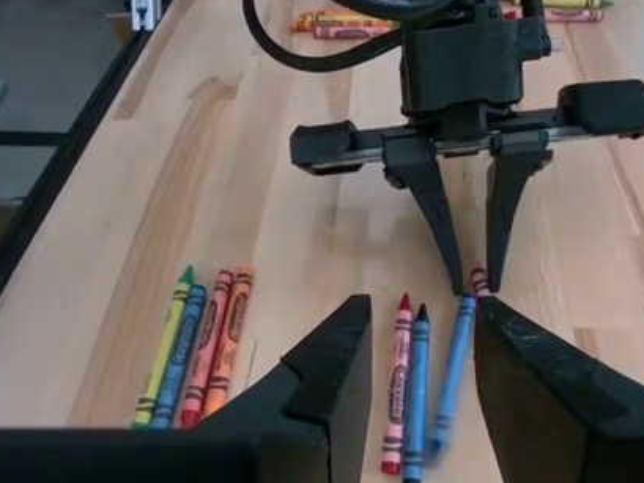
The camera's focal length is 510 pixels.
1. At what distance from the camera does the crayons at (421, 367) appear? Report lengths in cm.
Around 24.5 cm
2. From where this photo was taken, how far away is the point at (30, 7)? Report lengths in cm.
Around 235.7 cm
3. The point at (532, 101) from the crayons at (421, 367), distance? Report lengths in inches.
Around 9.3 in
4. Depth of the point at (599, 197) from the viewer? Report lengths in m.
Around 0.306 m
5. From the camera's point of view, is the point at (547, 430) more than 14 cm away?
No
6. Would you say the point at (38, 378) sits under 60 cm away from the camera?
Yes
